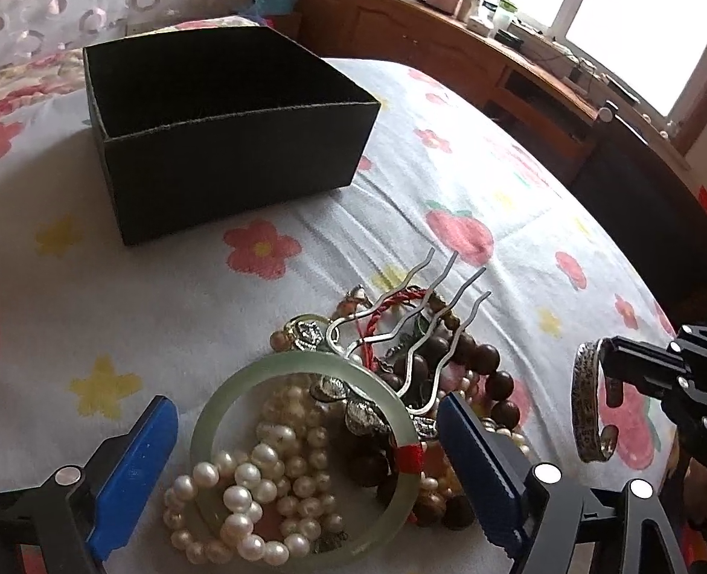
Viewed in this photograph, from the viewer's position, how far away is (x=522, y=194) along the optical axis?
0.29 m

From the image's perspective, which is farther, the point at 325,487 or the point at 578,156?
the point at 578,156

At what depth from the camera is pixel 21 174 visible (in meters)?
0.14

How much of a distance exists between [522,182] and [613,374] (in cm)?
20.1

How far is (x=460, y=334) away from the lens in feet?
0.52

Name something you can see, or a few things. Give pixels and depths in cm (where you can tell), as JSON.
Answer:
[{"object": "open black box", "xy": [223, 130], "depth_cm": 12.5}, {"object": "silver hair comb", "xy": [421, 332], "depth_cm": 16.2}, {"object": "wooden cabinet", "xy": [429, 40], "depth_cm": 117.9}, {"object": "pale green jade bangle", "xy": [302, 378]}]

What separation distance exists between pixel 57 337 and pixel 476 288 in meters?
0.20

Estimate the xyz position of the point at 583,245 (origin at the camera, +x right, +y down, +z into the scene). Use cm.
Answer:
(20.3, -3.7, 27.9)

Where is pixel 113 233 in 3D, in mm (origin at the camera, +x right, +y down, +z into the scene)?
(-109, -25, 143)

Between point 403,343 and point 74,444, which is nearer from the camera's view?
point 74,444

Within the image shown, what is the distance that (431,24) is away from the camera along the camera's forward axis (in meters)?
1.14

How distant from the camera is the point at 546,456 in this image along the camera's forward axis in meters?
0.15

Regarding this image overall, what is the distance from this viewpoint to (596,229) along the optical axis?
31.5 centimetres

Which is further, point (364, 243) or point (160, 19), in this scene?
point (160, 19)

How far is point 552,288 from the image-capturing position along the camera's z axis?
0.22 metres

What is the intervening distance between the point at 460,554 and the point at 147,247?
0.598 feet

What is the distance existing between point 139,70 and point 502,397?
268 mm

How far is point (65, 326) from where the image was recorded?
0.11 meters
